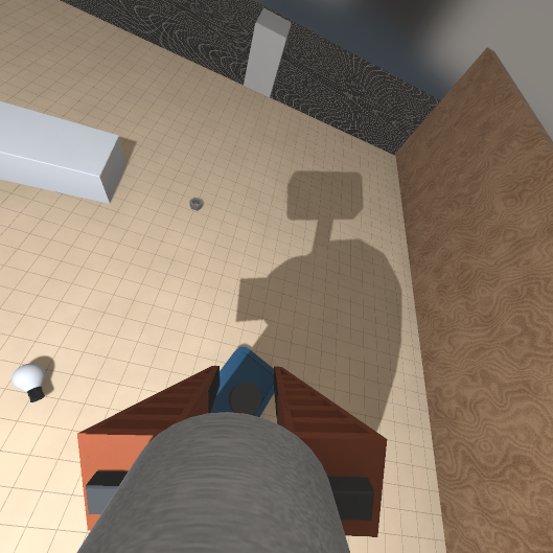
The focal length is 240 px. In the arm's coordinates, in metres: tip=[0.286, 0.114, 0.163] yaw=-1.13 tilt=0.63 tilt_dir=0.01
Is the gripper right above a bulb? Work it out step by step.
Bulb: pixel (30, 379)
Where the gripper would land if lowered straight down: (215, 387)
Gap right in the image ≈ -0.195 m
Gap up in the image ≈ 0.002 m
Image right, in the arm's axes = (cos(yaw), sin(yaw)) = (cos(-1.13), sin(-1.13)) = (0.427, -0.904)
Image up, in the arm's axes = (-sin(yaw), cos(yaw)) = (0.904, 0.427)
Move = gap right × image right + gap up × image up = -0.195 × (0.427, -0.904) + 0.002 × (0.904, 0.427) = (-0.081, 0.177) m
Target = tip + move = (0.286, 0.114) + (-0.081, 0.177) = (0.205, 0.291) m
Distance to move = √((-0.081)² + 0.177²) = 0.195 m
Lined up (within 0.02 m)? 0.195 ≥ 0.02, so no
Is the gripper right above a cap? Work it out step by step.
Cap: pixel (245, 398)
Where the gripper would land if lowered straight down: (215, 387)
Gap right in the image ≈ 0.037 m
Gap up in the image ≈ -0.013 m
Image right, in the arm's axes = (cos(yaw), sin(yaw)) = (cos(-1.13), sin(-1.13)) = (0.427, -0.904)
Image up, in the arm's axes = (-sin(yaw), cos(yaw)) = (0.904, 0.427)
Move = gap right × image right + gap up × image up = 0.037 × (0.427, -0.904) + (-0.013) × (0.904, 0.427) = (0.004, -0.039) m
Target = tip + move = (0.286, 0.114) + (0.004, -0.039) = (0.290, 0.075) m
Distance to move = √(0.004² + (-0.039)²) = 0.039 m
Lined up (within 0.02 m)? 0.039 ≥ 0.02, so no
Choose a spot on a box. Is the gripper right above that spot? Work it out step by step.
Box: pixel (42, 151)
Where the gripper would land if lowered straight down: (215, 387)
Gap right in the image ≈ -0.267 m
Gap up in the image ≈ 0.290 m
Image right, in the arm's axes = (cos(yaw), sin(yaw)) = (cos(-1.13), sin(-1.13)) = (0.427, -0.904)
Image up, in the arm's axes = (-sin(yaw), cos(yaw)) = (0.904, 0.427)
Move = gap right × image right + gap up × image up = -0.267 × (0.427, -0.904) + 0.290 × (0.904, 0.427) = (0.148, 0.365) m
Target = tip + move = (0.286, 0.114) + (0.148, 0.365) = (0.434, 0.479) m
Distance to move = √(0.148² + 0.365²) = 0.394 m
Lined up (within 0.02 m)? 0.394 ≥ 0.02, so no
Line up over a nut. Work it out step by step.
Nut: pixel (193, 202)
Where the gripper would land if lowered straight down: (215, 387)
Gap right in the image ≈ -0.067 m
Gap up in the image ≈ 0.307 m
Image right, in the arm's axes = (cos(yaw), sin(yaw)) = (cos(-1.13), sin(-1.13)) = (0.427, -0.904)
Image up, in the arm's axes = (-sin(yaw), cos(yaw)) = (0.904, 0.427)
Move = gap right × image right + gap up × image up = -0.067 × (0.427, -0.904) + 0.307 × (0.904, 0.427) = (0.249, 0.192) m
Target = tip + move = (0.286, 0.114) + (0.249, 0.192) = (0.535, 0.306) m
Distance to move = √(0.249² + 0.192²) = 0.314 m
Lined up before moving (within 0.02 m)? 0.314 ≥ 0.02, so no
